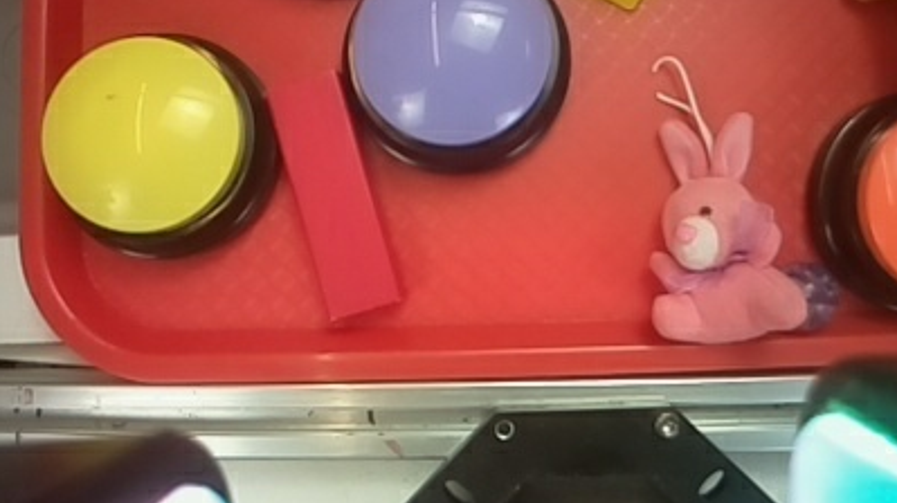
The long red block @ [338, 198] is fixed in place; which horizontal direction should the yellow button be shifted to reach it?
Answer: Right.
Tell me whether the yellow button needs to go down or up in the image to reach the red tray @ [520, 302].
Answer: Down.
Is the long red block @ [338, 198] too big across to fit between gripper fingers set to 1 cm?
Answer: Yep.
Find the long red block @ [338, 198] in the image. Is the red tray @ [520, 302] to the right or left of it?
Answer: Right.
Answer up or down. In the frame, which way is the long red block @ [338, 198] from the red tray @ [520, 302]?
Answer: Up.
